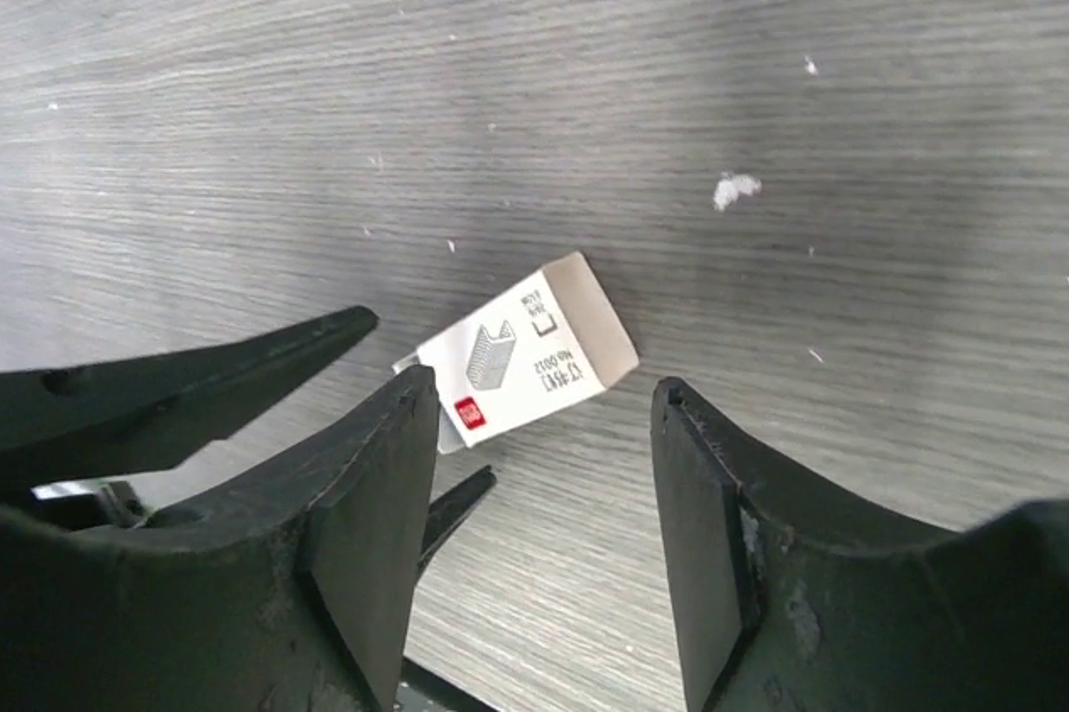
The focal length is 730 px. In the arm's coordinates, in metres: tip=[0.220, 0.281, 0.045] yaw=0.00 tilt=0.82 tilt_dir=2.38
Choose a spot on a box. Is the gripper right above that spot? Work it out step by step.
Box: at (539, 350)
Where the gripper would land: (589, 365)
Gap right in the picture ≈ -0.014 m
Gap up in the picture ≈ 0.000 m
Picture right, in the arm's axes = (cos(yaw), sin(yaw)) = (cos(0.00), sin(0.00)) = (1.000, 0.000)
Picture up, in the arm's axes = (-sin(yaw), cos(yaw)) = (0.000, 1.000)
Move = gap right × picture right + gap up × picture up = -0.014 × (1.000, 0.000) + 0.000 × (0.000, 1.000) = (-0.014, 0.000) m
Goal = tip + move = (0.220, 0.281) + (-0.014, 0.000) = (0.206, 0.281) m
Distance to move = √((-0.014)² + 0.000²) = 0.014 m
Lined up (within 0.02 m)? 0.014 < 0.02, so yes
